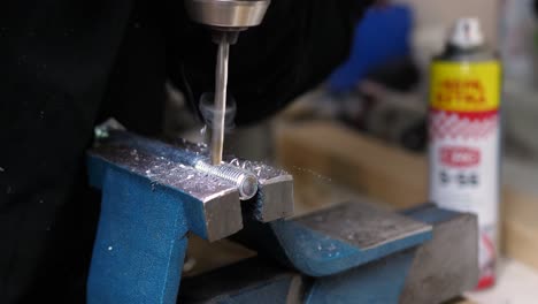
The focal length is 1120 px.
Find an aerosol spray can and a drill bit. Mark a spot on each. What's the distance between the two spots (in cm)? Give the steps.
Aerosol spray can: pixel (468, 136), depth ≈ 86.2 cm
Drill bit: pixel (220, 100), depth ≈ 67.1 cm
Gap in the image plane ≈ 18.4 cm
Depth gap = 86.2 − 67.1 = 19.1 cm
Distance = √(gap in the image plane² + depth gap²) = √(18.4² + 19.1²) = 26.5 cm
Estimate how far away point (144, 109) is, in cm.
79.9
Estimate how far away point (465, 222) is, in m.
0.800
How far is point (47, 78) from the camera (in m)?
0.676
